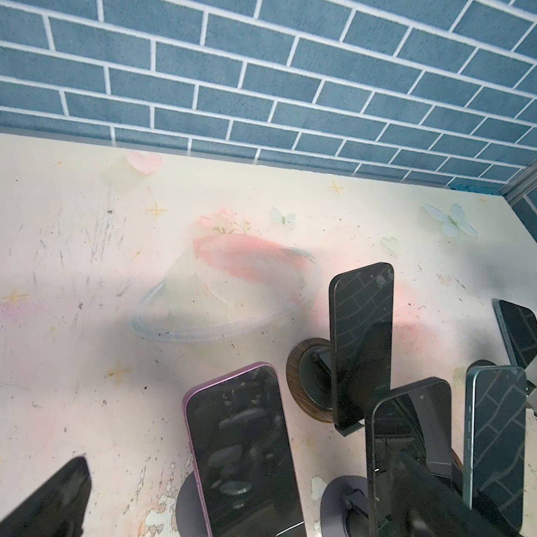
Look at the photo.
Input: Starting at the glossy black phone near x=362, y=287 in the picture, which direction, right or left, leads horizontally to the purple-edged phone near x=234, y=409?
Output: left
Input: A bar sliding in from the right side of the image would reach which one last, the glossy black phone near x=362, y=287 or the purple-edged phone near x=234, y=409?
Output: the purple-edged phone
